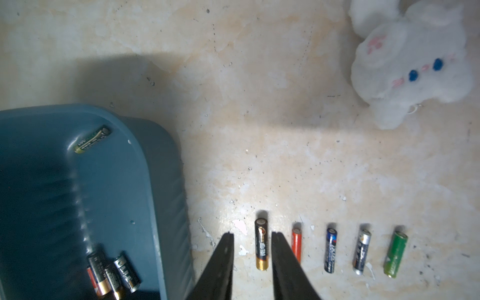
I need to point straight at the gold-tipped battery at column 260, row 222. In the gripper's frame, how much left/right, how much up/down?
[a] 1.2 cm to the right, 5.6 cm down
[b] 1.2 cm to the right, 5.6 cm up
[a]
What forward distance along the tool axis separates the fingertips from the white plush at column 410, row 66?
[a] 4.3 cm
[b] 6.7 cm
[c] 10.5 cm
[b]
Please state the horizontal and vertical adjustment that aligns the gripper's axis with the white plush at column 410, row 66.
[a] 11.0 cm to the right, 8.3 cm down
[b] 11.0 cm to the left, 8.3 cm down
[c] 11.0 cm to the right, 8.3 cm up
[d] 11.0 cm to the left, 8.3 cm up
[c]
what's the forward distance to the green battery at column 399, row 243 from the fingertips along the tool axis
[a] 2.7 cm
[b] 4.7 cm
[b]
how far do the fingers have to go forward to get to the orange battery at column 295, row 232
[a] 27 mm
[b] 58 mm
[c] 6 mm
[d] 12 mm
[b]
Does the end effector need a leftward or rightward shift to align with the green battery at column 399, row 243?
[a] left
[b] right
[b]
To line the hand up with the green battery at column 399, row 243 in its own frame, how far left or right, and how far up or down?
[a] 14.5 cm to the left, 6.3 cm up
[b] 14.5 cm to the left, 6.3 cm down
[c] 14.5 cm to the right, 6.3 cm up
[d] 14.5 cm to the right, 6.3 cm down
[d]
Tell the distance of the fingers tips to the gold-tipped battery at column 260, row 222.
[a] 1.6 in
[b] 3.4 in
[b]
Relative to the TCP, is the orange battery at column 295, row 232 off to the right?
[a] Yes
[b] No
[a]
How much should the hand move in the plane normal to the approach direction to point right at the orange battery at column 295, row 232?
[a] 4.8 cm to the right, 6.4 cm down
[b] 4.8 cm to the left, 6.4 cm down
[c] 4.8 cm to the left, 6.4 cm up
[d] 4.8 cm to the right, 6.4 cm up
[a]
